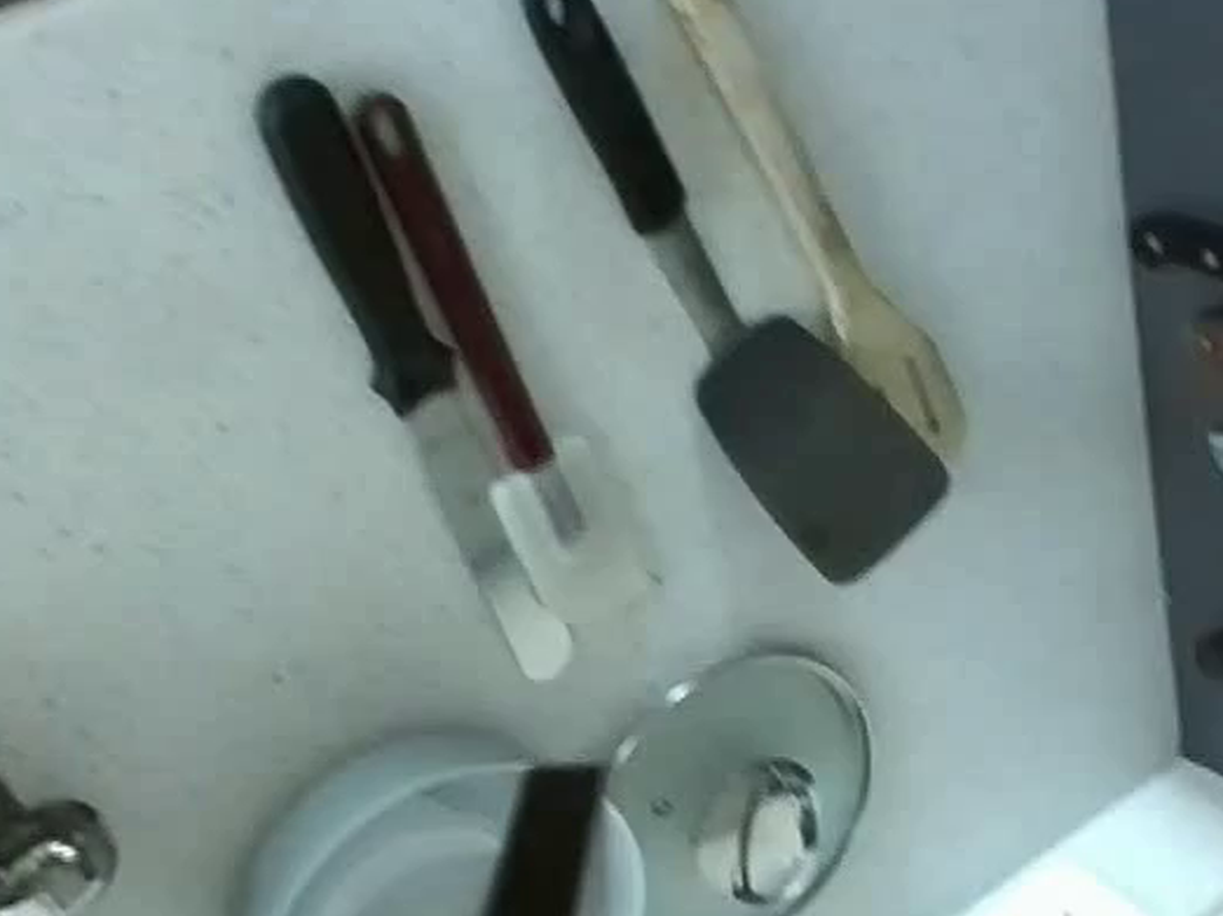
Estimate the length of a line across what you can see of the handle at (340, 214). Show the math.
Real span: about 12.8 cm
Endpoints: (280, 78), (423, 399)
Apparent span = sqrt((423 - 280)^2 + (399 - 78)^2) = 351 px
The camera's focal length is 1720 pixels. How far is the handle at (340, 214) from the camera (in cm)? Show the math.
Depth = focal length * real span / apparent span = 1720 * 12.8 / 351 = 62.7 cm
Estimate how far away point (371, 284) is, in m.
0.64
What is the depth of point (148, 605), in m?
0.66
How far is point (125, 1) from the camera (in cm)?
57.0
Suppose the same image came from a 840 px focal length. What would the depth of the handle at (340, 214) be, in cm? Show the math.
Depth = focal length * real span / apparent span = 840 * 12.8 / 351 = 30.6 cm
